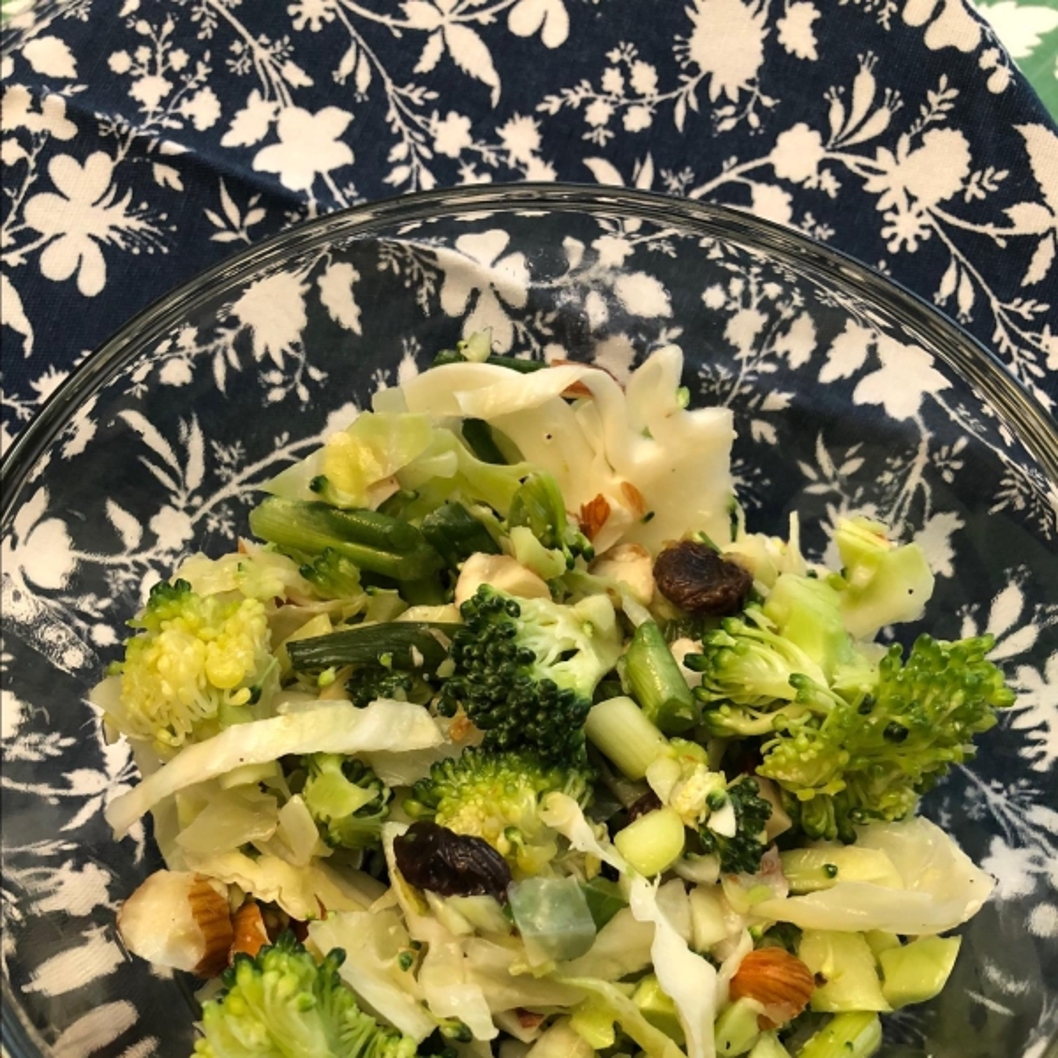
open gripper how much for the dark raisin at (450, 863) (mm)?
8 millimeters
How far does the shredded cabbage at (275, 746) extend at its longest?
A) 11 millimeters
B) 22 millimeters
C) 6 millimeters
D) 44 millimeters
D
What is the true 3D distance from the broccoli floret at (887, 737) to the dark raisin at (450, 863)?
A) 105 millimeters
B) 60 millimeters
B
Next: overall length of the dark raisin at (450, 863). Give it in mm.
16 millimeters
